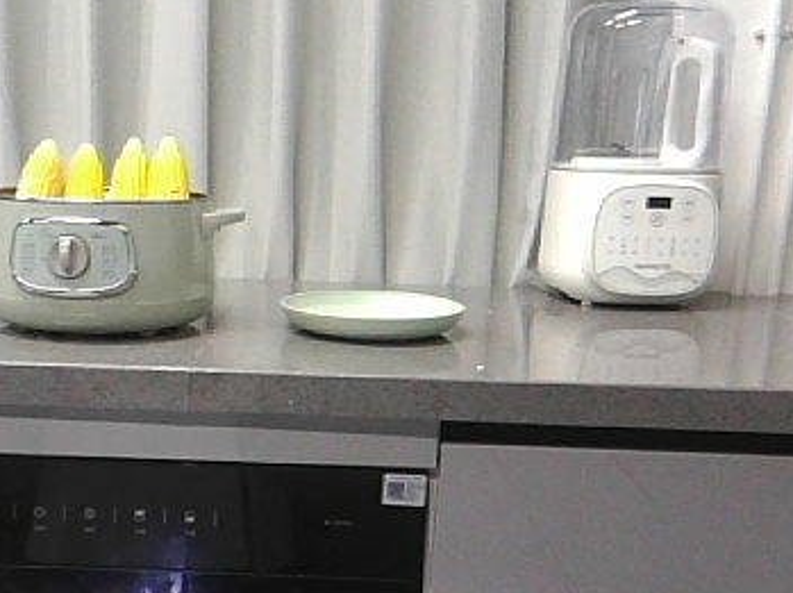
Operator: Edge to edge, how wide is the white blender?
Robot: 0.215 meters
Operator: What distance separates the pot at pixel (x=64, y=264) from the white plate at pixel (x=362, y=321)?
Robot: 0.294 meters
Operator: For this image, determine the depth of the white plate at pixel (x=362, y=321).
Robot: 1.123 meters
